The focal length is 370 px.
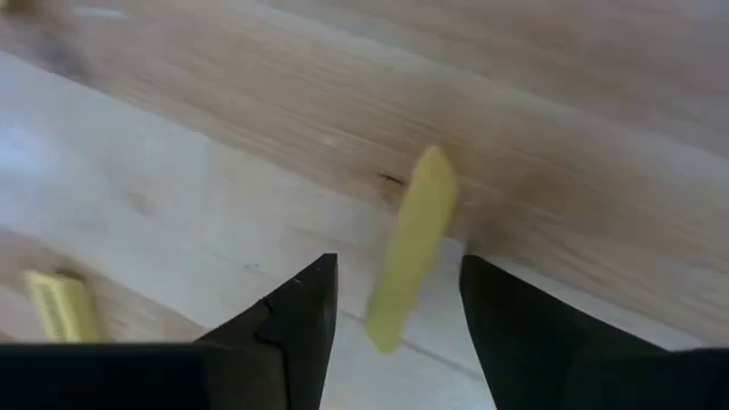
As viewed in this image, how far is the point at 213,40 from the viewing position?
107 mm

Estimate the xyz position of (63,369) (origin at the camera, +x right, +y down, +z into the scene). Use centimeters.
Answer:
(-2.9, 1.6, 3.5)

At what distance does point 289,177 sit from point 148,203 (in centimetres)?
6.5

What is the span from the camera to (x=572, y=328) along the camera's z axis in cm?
6.3

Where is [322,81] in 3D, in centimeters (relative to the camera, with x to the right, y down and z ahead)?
(-1.2, -3.5, 10.2)

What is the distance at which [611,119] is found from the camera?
0.275ft

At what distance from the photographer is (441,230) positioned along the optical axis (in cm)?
10.8

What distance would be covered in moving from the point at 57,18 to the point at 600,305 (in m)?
0.191

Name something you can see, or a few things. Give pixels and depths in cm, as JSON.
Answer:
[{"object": "small yellow stick", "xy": [412, 246], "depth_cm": 11.3}]

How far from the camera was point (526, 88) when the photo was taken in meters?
0.087

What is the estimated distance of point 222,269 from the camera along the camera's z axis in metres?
0.143

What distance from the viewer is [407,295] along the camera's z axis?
4.74 inches

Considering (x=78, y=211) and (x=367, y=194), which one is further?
(x=78, y=211)

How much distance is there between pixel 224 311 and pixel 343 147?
0.302 feet

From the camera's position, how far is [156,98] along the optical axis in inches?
4.77

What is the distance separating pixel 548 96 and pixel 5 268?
0.266 meters

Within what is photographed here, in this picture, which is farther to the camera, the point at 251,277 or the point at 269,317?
the point at 251,277

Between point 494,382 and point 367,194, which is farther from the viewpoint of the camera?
point 367,194
